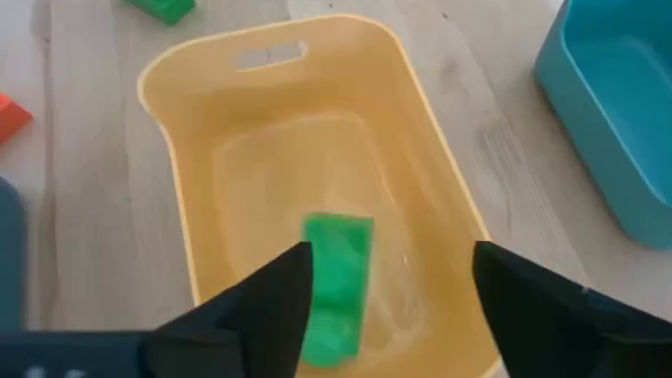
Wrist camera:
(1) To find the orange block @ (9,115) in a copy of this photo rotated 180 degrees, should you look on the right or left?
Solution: right
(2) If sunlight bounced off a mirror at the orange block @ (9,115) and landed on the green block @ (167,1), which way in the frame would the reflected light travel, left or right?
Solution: right
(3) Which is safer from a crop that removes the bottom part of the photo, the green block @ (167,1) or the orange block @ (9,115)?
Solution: the green block
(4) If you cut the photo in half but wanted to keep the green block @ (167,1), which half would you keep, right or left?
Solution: left
